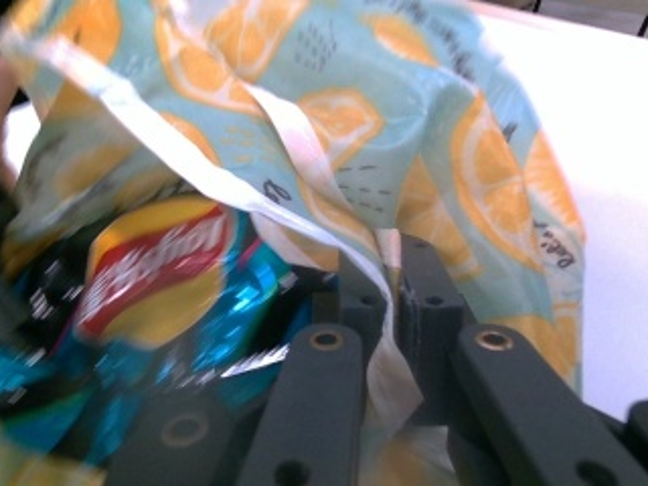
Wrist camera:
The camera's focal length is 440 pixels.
Check whether the distance from the camera to pixel 179,244 is below 2 inches. True or false?
false
Compute the depth of pixel 5,211 in camera coordinates. (in inches)
approximately 5.5 inches
How far away from the viewer does pixel 116,296 sit? (in inches)
approximately 5.3 inches
Please tell me the depth of pixel 128,205 as seen from the camera. (in inches)
approximately 5.6 inches
